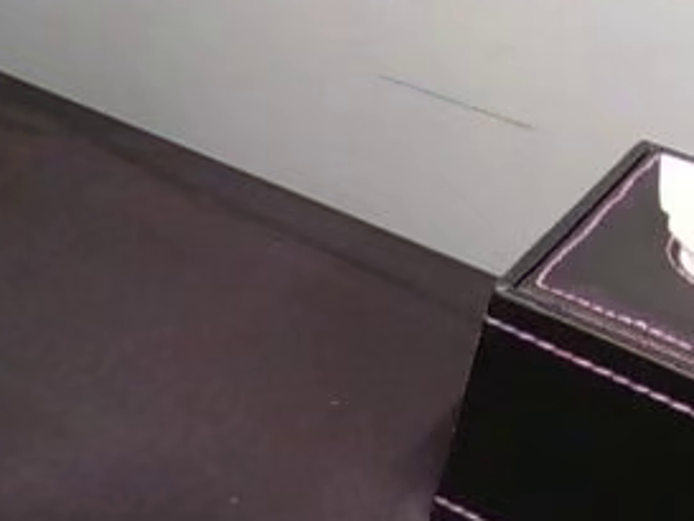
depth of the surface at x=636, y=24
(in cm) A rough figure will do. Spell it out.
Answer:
Sixty-four centimetres.
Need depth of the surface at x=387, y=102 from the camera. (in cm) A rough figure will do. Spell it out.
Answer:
Seventy-five centimetres.
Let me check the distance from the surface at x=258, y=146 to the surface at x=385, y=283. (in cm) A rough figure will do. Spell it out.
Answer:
Forty-two centimetres.
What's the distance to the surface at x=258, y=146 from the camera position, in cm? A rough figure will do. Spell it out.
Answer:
Eighty-four centimetres.
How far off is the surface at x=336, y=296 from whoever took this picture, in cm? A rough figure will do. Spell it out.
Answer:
Forty-three centimetres.
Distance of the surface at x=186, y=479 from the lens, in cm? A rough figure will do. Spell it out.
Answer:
Thirty-three centimetres.
